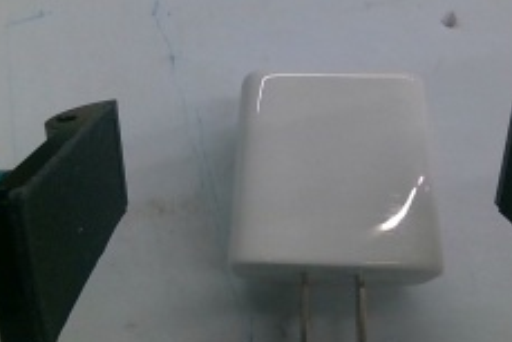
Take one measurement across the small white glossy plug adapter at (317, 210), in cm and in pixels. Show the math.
Physical span ≈ 4.4 cm
Endpoints: (233, 210), (437, 210)
Apparent span = 437 - 233 = 204 px
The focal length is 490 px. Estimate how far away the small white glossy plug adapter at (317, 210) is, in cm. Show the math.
Depth = focal length × physical span / apparent span = 490 × 4.4 / 204 = 10.6 cm
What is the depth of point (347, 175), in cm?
10.9
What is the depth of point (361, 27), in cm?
16.0
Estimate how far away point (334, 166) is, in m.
0.110
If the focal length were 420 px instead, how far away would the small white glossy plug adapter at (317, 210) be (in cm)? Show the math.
Depth = focal length × physical span / apparent span = 420 × 4.4 / 204 = 9.1 cm
